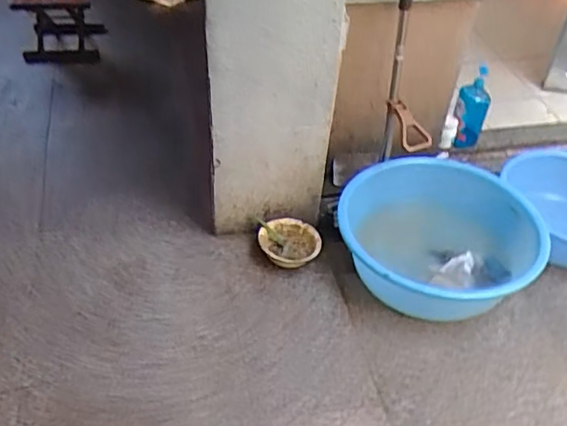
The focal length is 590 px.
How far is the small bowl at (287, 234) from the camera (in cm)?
163.8
